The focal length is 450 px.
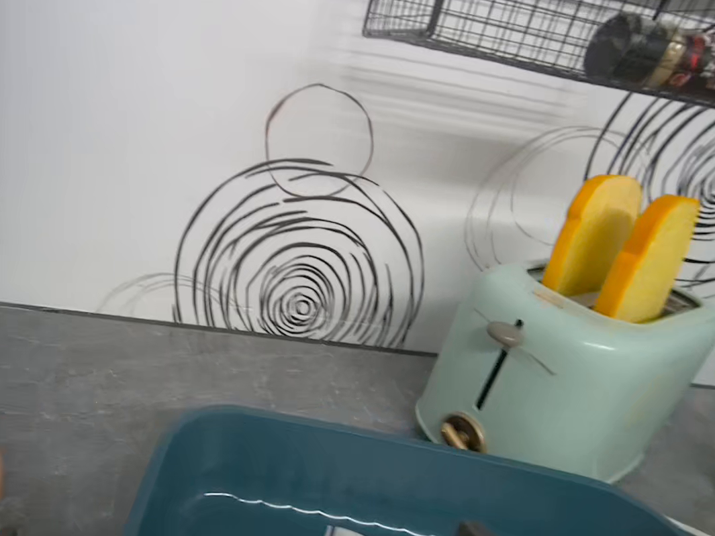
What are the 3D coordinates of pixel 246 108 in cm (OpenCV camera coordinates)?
(-11.9, -15.9, 46.9)

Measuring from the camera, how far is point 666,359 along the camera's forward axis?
40.2 cm

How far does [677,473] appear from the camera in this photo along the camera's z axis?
543 millimetres

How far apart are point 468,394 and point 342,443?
0.414ft

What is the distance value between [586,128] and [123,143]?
19.97 inches

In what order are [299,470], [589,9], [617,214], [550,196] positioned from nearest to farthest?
[299,470] → [617,214] → [589,9] → [550,196]

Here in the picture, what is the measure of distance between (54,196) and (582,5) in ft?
1.801

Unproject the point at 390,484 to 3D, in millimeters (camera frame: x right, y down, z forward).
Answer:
(20, 146, 337)

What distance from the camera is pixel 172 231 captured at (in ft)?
1.614

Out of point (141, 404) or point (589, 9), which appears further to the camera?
point (589, 9)

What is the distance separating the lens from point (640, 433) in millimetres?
453

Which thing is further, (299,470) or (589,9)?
(589,9)

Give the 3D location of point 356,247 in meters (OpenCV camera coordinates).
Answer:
(-0.007, -0.023, 0.565)

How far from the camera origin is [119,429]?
0.338 metres

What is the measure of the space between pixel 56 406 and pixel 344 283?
0.351 metres

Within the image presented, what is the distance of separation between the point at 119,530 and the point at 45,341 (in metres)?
0.221

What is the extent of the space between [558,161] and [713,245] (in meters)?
0.246

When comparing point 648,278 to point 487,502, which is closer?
point 487,502

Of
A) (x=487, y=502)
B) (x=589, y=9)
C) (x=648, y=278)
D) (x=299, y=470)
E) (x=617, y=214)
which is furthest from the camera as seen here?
(x=589, y=9)

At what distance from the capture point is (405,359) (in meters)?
0.570

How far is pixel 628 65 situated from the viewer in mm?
354

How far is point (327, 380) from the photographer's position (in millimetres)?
489

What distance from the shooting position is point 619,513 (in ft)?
1.216
